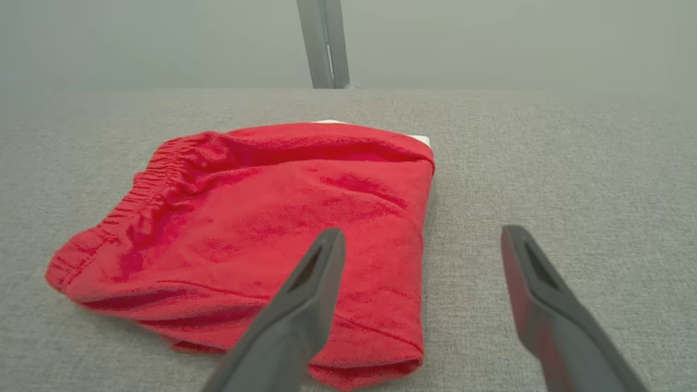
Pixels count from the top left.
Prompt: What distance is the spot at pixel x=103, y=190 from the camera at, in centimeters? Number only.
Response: 31.2

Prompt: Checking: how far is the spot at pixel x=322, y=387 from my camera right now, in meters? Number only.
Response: 0.180

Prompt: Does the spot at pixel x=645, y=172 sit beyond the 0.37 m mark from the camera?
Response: no

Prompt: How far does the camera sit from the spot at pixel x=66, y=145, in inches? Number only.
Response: 14.6

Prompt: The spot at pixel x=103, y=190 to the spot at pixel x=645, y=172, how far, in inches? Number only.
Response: 16.0

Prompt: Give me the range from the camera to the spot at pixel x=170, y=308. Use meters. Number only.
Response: 0.189

